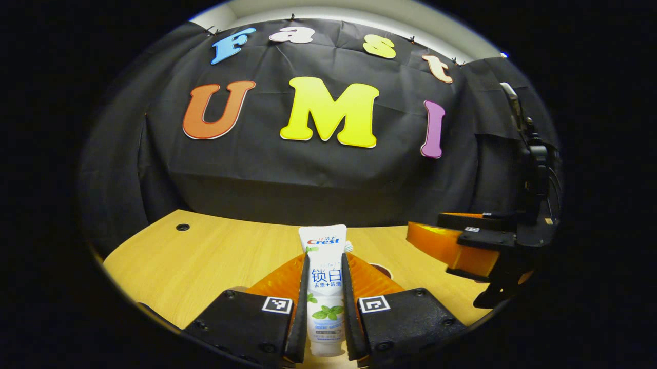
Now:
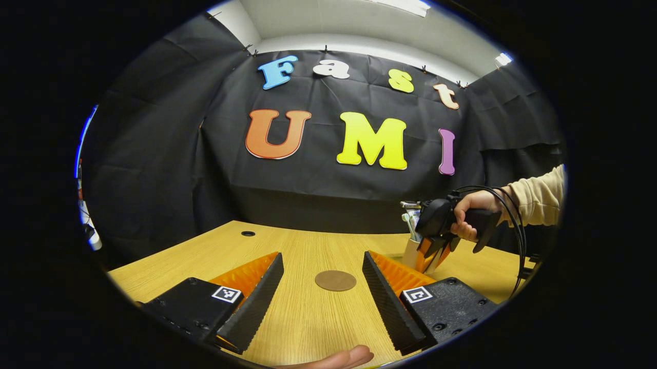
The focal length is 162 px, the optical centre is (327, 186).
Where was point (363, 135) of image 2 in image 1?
[318, 103]
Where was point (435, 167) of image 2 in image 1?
[415, 147]
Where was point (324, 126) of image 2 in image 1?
[269, 95]
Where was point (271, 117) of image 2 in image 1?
[211, 92]
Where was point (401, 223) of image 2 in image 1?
[367, 216]
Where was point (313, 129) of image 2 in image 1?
[255, 100]
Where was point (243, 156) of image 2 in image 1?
[180, 138]
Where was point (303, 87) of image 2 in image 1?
[253, 56]
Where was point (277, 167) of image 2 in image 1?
[212, 148]
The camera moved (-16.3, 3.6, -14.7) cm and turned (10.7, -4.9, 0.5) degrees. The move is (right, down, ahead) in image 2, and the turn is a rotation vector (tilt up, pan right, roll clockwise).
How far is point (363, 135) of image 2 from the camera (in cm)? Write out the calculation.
In image 1: (318, 103)
Lens distortion: too large to triangulate
Depth ≈ 74.1 cm
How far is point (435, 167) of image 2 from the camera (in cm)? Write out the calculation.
In image 1: (415, 147)
Lens distortion: too large to triangulate
Depth ≈ 75.6 cm
